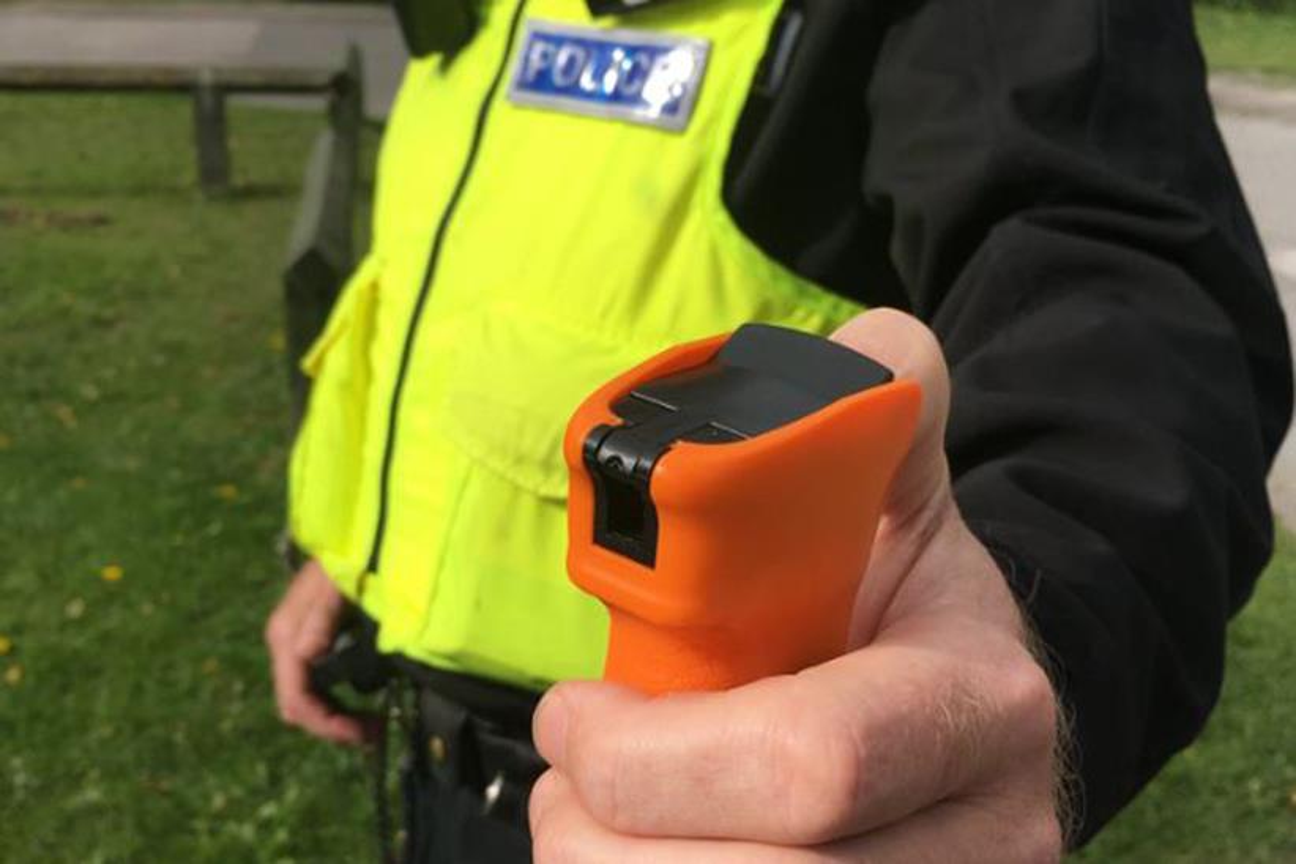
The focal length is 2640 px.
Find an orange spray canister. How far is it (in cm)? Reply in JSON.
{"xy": [732, 505], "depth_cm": 37.5}
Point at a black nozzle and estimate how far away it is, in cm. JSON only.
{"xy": [710, 417], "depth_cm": 38.4}
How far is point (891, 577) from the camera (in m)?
0.428
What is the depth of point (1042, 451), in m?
0.511
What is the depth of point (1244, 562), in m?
0.538
